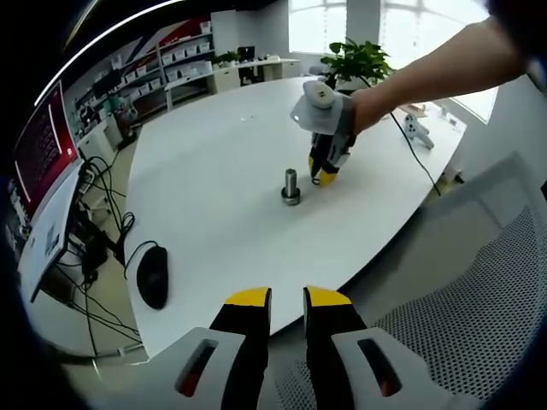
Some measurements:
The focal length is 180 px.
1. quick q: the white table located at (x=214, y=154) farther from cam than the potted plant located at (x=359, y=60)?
no
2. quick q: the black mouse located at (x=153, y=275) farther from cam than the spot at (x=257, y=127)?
no
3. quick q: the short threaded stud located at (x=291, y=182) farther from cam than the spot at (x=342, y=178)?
no
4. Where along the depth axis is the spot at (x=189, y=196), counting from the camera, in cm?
36.5
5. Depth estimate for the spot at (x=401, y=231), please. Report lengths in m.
0.295
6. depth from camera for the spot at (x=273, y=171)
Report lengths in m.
0.402
